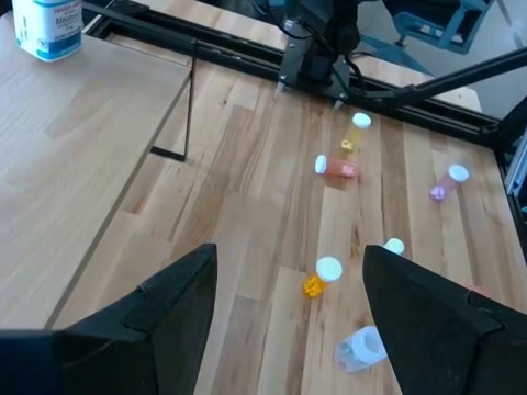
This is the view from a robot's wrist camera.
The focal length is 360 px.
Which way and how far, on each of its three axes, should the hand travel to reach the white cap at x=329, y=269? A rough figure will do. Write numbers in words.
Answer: Right by six centimetres, down by fourteen centimetres and forward by twenty-three centimetres.
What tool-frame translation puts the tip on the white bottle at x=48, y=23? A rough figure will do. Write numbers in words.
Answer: Left by twenty centimetres, up by ten centimetres and forward by twenty-four centimetres.
